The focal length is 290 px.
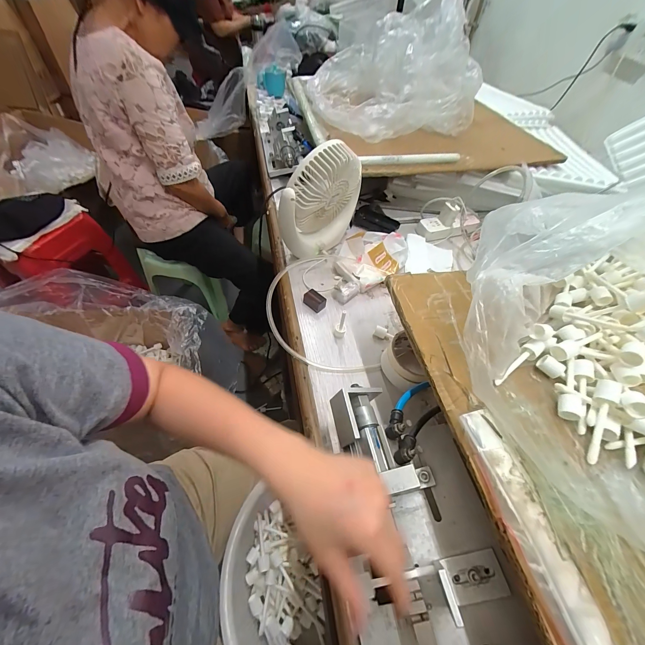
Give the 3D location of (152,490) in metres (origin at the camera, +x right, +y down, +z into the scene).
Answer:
(-0.141, 0.139, 0.238)

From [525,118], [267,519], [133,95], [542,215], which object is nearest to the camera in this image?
[542,215]

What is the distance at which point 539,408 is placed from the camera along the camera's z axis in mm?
302

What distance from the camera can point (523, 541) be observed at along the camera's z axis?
0.21 metres

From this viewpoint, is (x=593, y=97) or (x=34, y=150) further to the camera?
(x=34, y=150)

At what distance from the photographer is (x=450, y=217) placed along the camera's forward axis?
2.264ft

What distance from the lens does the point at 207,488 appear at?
467 millimetres

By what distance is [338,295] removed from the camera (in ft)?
1.82

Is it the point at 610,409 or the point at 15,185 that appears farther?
the point at 15,185

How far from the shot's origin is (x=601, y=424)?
0.28 meters

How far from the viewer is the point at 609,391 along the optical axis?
0.28 m

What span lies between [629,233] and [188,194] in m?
0.91

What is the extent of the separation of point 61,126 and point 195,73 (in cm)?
83.5

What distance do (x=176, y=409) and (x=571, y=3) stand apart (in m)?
1.86

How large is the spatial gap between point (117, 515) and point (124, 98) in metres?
0.84

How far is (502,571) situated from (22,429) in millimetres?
407

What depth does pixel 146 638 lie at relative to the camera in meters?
0.18

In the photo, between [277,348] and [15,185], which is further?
[15,185]

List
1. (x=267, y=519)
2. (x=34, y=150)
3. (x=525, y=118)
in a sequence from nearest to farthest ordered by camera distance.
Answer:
(x=267, y=519) < (x=525, y=118) < (x=34, y=150)

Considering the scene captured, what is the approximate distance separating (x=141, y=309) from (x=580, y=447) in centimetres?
93.7

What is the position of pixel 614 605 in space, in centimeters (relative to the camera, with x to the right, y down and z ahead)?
(21.0, 20.4, 20.7)

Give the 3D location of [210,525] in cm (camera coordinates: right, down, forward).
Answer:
(-17.3, 31.2, 44.2)

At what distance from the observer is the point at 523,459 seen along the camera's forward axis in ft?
0.86
